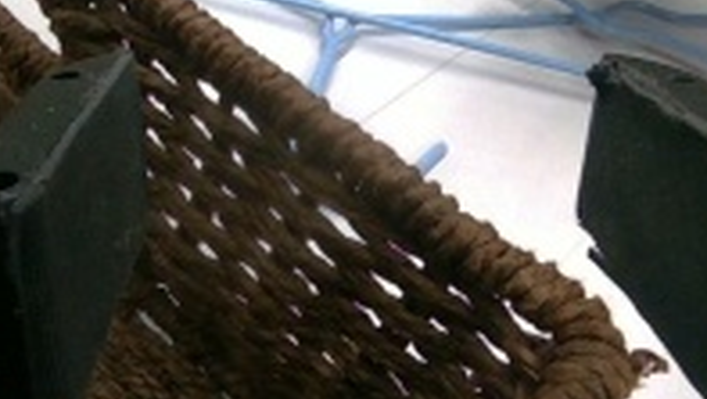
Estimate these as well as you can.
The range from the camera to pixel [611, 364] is 11.7cm.
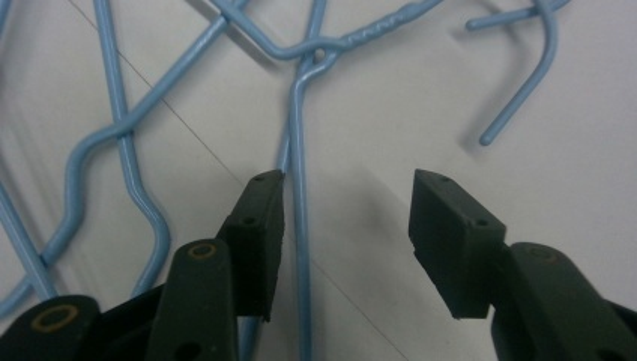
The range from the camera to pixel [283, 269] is 11.9cm.
